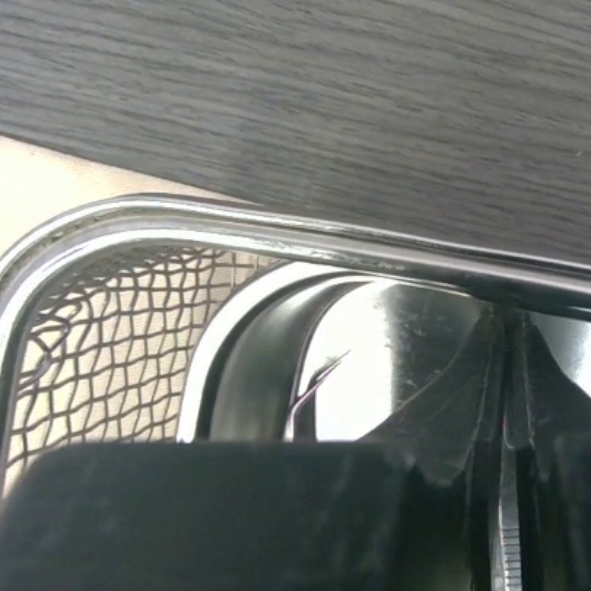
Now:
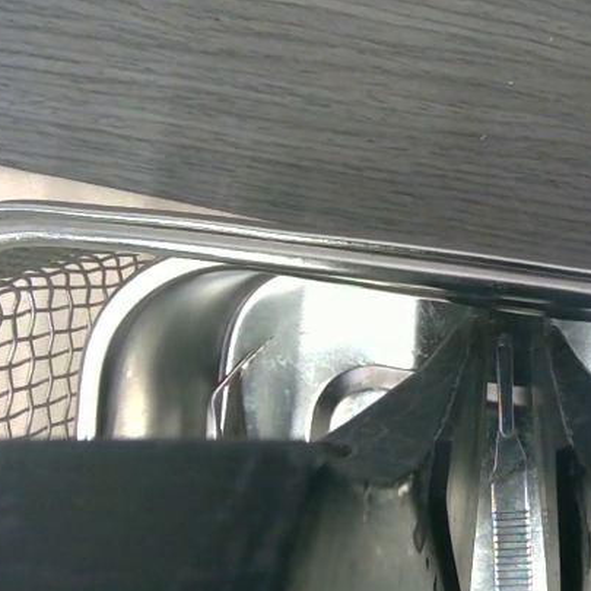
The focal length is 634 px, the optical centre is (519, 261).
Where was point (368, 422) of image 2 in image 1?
on the gripper
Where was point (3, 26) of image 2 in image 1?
[74, 4]
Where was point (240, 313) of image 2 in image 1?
[320, 320]
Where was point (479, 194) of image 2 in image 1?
[571, 212]
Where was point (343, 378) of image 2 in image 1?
hidden
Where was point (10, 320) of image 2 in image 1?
[104, 324]
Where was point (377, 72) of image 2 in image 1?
[473, 78]
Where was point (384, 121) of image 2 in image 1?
[477, 130]
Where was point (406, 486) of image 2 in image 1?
on the gripper
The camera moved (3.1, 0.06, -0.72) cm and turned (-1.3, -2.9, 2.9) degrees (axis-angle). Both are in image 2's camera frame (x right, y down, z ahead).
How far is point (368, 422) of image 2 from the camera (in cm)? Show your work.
Match in image 1: it moves with the camera, so can't triangulate
Depth ≈ 8.6 cm
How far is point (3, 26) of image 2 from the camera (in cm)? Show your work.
Match in image 1: (74, 4)
Lens distortion: too large to triangulate
Depth ≈ 16.2 cm
